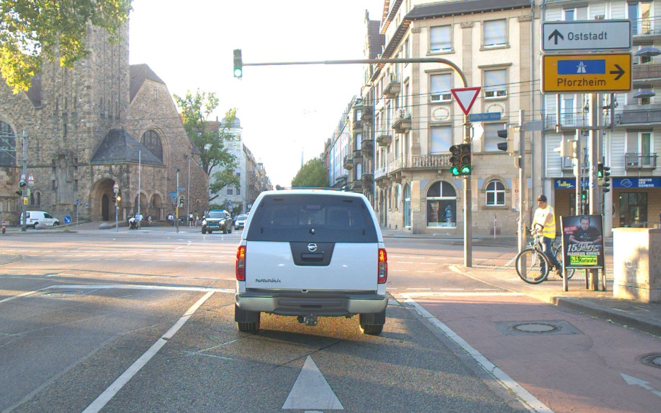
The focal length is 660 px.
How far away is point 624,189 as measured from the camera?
48.3m

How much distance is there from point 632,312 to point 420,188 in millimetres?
41086

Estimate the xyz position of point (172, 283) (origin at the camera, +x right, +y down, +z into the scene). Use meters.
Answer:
(-3.30, 1.53, 13.77)

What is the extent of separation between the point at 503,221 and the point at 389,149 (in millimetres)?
16818

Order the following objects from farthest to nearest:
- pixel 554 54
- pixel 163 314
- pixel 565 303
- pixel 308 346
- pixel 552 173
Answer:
1. pixel 552 173
2. pixel 554 54
3. pixel 565 303
4. pixel 163 314
5. pixel 308 346

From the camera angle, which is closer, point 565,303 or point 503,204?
point 565,303

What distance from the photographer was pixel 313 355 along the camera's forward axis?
7.25 metres

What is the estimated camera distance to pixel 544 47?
11.4 meters

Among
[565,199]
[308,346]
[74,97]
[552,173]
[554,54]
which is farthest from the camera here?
[74,97]

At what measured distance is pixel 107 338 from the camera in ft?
26.0

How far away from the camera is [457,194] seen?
48.5 meters

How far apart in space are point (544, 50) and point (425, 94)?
38618 mm

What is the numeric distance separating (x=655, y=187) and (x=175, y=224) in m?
50.8

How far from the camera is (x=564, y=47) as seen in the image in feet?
37.3

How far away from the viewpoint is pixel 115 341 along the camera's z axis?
25.1ft

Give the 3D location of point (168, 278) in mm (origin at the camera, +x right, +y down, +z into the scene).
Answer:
(-3653, 1538, 14894)

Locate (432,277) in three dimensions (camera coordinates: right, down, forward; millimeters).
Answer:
(2365, 1569, 15472)

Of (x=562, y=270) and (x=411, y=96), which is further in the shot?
(x=411, y=96)

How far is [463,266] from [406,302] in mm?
6577

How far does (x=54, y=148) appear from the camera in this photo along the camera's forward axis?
75.9 metres

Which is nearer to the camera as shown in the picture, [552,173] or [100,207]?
[552,173]

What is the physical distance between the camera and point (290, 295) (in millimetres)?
7358

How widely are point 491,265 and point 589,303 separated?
28.5 feet
